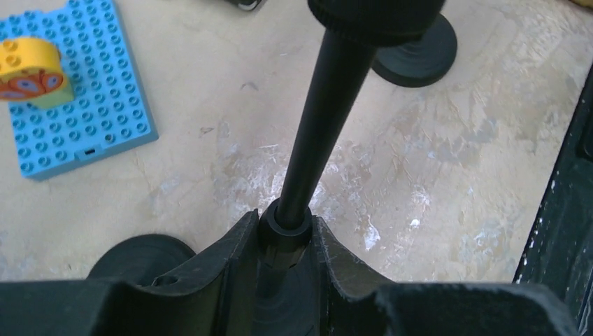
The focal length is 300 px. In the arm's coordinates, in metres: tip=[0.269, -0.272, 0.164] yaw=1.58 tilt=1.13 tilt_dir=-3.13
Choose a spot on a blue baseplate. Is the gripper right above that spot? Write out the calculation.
Blue baseplate: at (73, 134)
Spot straight below the gripper: (284, 220)
Error right in the picture ≈ -0.219 m
Error up in the picture ≈ 0.099 m
Picture right, in the arm's axes = (cos(yaw), sin(yaw)) = (cos(1.58), sin(1.58)) = (-0.009, 1.000)
Picture up, in the arm's axes = (-sin(yaw), cos(yaw)) = (-1.000, -0.009)
Move = error right × picture right + error up × picture up = -0.219 × (-0.009, 1.000) + 0.099 × (-1.000, -0.009) = (-0.097, -0.220) m
Goal = tip + move = (0.269, -0.272) + (-0.097, -0.220) = (0.172, -0.492) m
Distance to move = √((-0.097)² + (-0.220)²) = 0.240 m
Lined up (within 0.02 m)? 0.240 ≥ 0.02, so no
